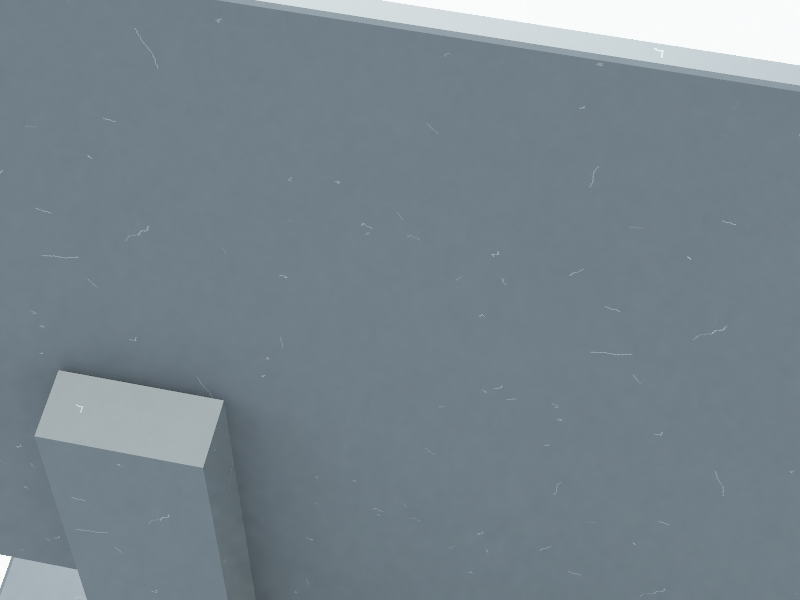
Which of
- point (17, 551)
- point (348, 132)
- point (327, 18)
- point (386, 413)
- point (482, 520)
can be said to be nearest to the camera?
point (327, 18)

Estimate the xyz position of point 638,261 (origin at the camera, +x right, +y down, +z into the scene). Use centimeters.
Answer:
(6.3, -1.0, 52.7)

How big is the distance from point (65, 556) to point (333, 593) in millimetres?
107

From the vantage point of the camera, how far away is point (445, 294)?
56.0 cm

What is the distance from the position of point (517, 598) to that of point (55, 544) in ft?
0.588

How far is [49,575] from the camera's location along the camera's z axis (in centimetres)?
89.8

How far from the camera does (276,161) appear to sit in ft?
1.723

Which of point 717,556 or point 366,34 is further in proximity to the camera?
point 717,556

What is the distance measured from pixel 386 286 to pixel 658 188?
0.096 meters

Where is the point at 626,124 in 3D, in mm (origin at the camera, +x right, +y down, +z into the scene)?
(55, -42, 482)

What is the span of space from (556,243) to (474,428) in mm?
106

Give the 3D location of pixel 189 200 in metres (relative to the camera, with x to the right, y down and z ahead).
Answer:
(-0.058, -0.027, 0.549)

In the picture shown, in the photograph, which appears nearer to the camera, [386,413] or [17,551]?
[386,413]

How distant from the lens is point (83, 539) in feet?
2.242

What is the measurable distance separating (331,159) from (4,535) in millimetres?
302

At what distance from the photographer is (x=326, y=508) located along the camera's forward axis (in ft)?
2.244

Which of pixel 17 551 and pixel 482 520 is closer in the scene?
pixel 482 520

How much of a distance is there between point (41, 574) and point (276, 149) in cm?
43.1

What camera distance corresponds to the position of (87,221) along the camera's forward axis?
22.37 inches

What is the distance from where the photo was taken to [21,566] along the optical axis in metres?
0.901

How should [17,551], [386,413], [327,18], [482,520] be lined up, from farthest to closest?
[17,551]
[482,520]
[386,413]
[327,18]

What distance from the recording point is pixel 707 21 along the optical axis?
2317 mm

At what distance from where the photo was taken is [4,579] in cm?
89.9
